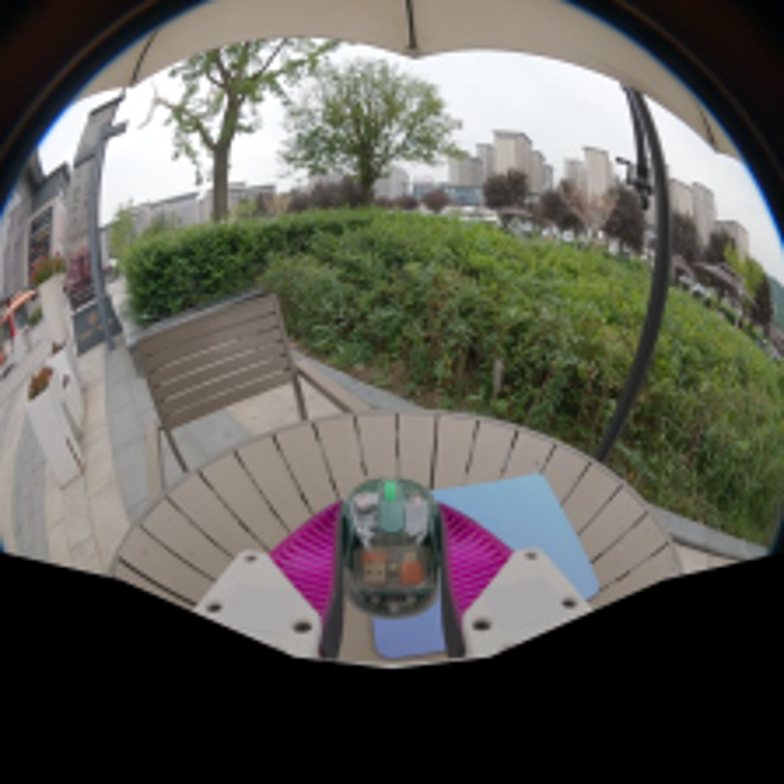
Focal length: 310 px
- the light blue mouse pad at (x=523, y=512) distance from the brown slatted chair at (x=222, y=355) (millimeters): 864
